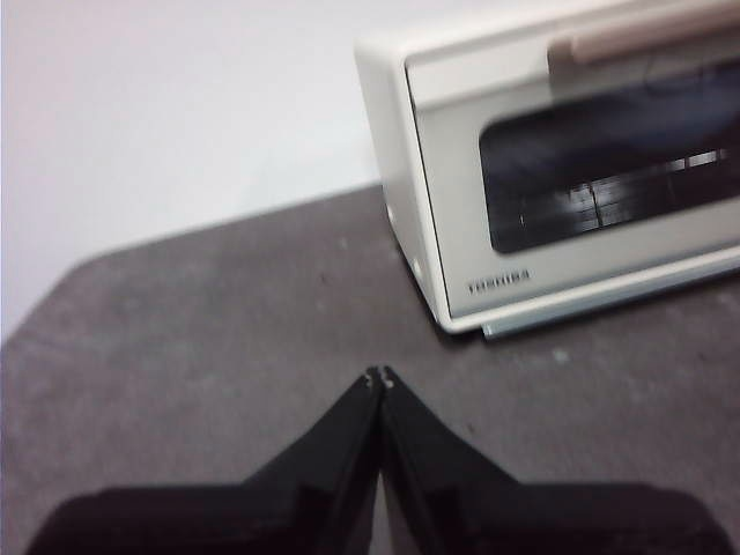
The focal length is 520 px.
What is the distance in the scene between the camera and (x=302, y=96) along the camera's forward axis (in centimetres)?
69.2

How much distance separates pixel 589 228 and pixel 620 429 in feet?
0.400

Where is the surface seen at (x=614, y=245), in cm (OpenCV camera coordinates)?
(15.1, -2.1, 33.7)

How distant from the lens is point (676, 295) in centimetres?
37.3

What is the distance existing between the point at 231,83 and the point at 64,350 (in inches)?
14.79

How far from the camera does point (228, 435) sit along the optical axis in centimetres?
34.4

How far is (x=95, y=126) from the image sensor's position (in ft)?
2.180

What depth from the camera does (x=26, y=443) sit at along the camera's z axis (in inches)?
15.14

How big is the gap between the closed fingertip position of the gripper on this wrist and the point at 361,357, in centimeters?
26.7

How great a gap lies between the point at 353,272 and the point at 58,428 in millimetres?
274

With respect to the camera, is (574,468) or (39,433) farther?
(39,433)

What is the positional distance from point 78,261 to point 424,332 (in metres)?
0.567

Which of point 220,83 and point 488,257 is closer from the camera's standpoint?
point 488,257

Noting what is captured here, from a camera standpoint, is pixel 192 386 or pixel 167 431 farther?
pixel 192 386

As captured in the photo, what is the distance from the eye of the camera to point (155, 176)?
0.704 meters

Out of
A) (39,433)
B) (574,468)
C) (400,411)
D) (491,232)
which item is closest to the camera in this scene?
(400,411)

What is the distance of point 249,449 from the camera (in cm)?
32.9

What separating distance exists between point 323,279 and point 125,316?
0.684ft

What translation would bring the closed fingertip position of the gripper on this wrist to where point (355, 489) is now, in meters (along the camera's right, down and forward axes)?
(-0.005, 0.006, -0.034)

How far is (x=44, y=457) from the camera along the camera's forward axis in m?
0.366

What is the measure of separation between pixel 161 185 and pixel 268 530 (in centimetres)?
73.2

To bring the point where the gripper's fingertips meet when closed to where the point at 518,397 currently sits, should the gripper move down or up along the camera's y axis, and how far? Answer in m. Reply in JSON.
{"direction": "down", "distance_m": 0.042}

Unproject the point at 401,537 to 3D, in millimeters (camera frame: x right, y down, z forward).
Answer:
(4, 47, 96)

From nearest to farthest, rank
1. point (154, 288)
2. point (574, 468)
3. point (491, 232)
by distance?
point (574, 468) < point (491, 232) < point (154, 288)

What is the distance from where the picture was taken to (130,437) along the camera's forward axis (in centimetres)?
36.3

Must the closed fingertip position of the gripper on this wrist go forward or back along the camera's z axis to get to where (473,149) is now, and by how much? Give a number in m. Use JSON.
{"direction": "forward", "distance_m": 0.171}

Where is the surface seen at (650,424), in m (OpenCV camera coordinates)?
(0.144, 0.078, 0.279)
